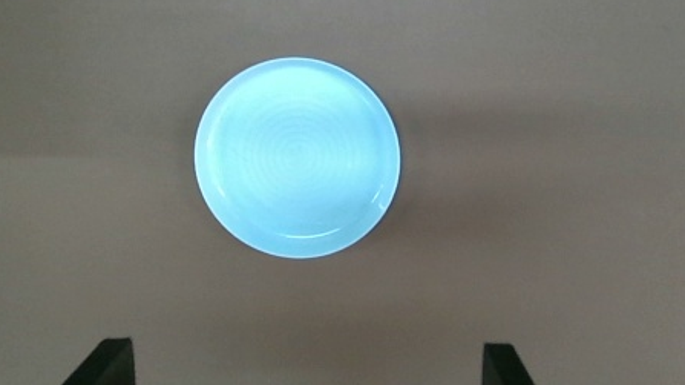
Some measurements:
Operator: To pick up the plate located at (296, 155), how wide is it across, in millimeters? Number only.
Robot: 185
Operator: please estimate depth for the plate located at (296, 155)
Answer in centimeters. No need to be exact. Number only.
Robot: 55
